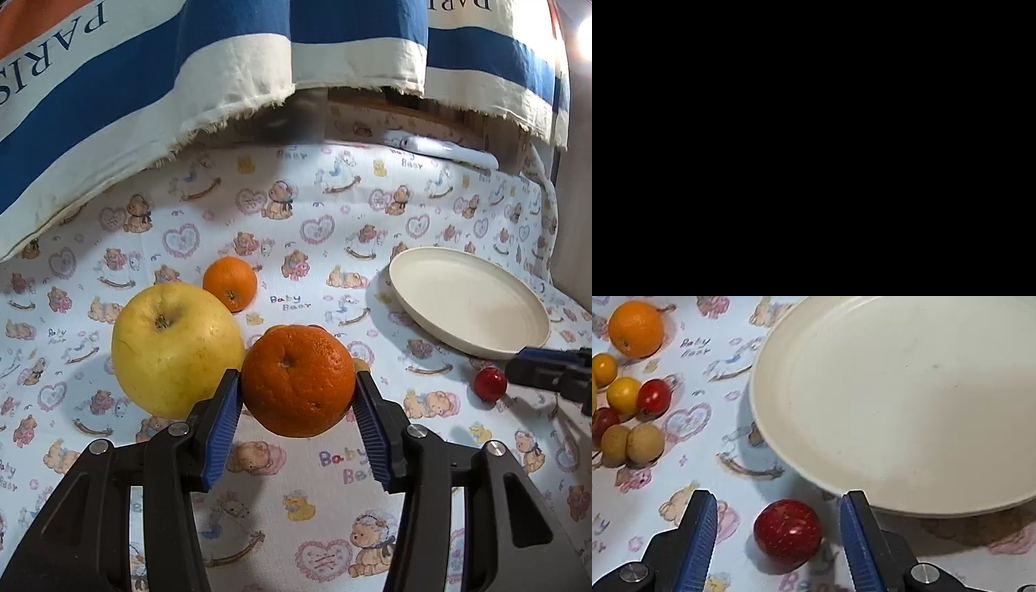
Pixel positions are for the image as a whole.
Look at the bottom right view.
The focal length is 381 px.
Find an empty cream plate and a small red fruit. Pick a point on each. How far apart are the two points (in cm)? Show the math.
Empty cream plate: pixel (939, 381), depth ≈ 18.2 cm
Small red fruit: pixel (787, 533), depth ≈ 13.9 cm
Difference across the image ≈ 10.0 cm
Depth difference = 18.2 - 13.9 = 4.3 cm
Total distance = √(difference across the image² + depth difference²) = √(10.0² + 4.3²) = 10.9 cm
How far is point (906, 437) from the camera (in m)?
0.167
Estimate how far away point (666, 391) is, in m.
0.250
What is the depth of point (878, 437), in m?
0.173
